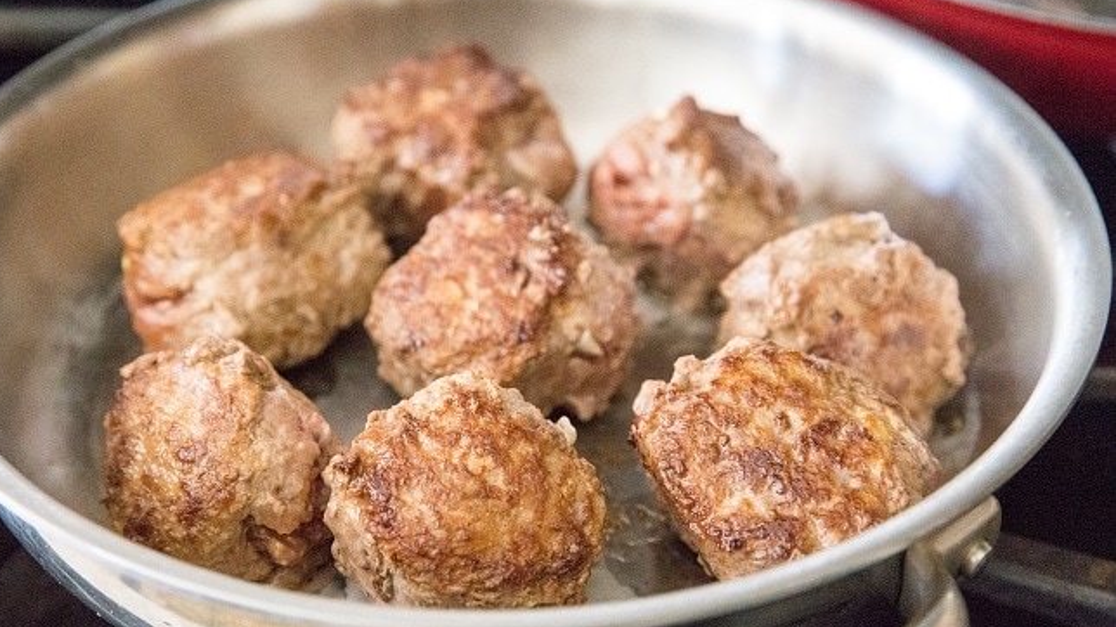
### Is the separation between the meatball at pixel <773, 456> and the camera under 30 inches? Write 1 for yes and 0 for no.
1

### The point at <721, 451> and the point at <7, 272>: which one is nearer to the camera? Reply in plain English.
The point at <721, 451> sits closer.

### Could you estimate how far the point at <616, 305> is from the camera in inches? Reply in plain English.
About 19 inches from the camera.

### What is the depth value of the point at <207, 303> in inches? Reply in plain English.
Depth: 19 inches.

